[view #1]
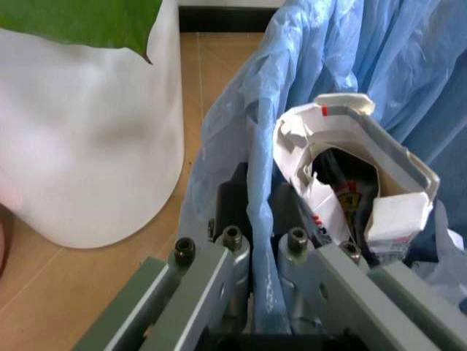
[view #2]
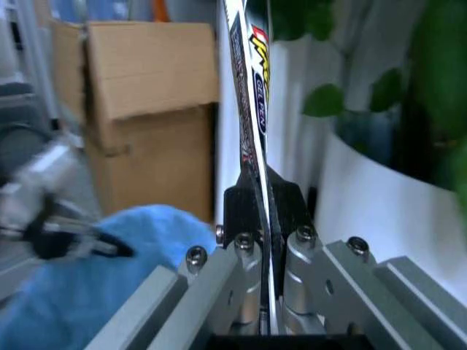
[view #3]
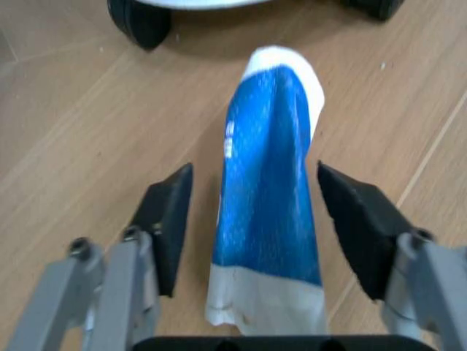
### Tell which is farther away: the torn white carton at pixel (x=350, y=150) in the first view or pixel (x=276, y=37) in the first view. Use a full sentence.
Measured from the camera, the farther of the torn white carton at pixel (x=350, y=150) in the first view and pixel (x=276, y=37) in the first view is the torn white carton at pixel (x=350, y=150) in the first view.

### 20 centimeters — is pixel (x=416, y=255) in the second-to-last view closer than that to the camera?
no

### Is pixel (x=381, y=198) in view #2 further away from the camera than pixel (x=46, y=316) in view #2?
yes

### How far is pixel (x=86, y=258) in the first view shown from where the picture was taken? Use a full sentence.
Pixel (x=86, y=258) in the first view shown appears at a camera distance of 44.5 centimeters.

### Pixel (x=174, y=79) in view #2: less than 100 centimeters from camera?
yes

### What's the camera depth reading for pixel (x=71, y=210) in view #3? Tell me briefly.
The camera depth at pixel (x=71, y=210) in view #3 is 22.5 centimeters.

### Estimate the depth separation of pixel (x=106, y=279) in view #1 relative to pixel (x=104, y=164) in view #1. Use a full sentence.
The depth gap between pixel (x=104, y=164) in view #1 and the farther pixel (x=106, y=279) in view #1 is 11.0 centimeters.

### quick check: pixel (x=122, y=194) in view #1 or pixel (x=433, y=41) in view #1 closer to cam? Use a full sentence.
The nearer to the camera, of pixel (x=122, y=194) in view #1 and pixel (x=433, y=41) in view #1, is pixel (x=433, y=41) in view #1.

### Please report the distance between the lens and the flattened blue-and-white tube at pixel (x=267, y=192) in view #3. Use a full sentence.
The distance from the camera to the flattened blue-and-white tube at pixel (x=267, y=192) in view #3 is 13.5 centimeters.

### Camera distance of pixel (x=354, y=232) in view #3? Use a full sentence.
Measured from the camera, pixel (x=354, y=232) in view #3 is 10.0 centimeters away.

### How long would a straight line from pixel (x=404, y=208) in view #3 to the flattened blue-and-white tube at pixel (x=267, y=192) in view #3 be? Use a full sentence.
A string stretched from pixel (x=404, y=208) in view #3 to the flattened blue-and-white tube at pixel (x=267, y=192) in view #3 would measure 10.1 centimeters.

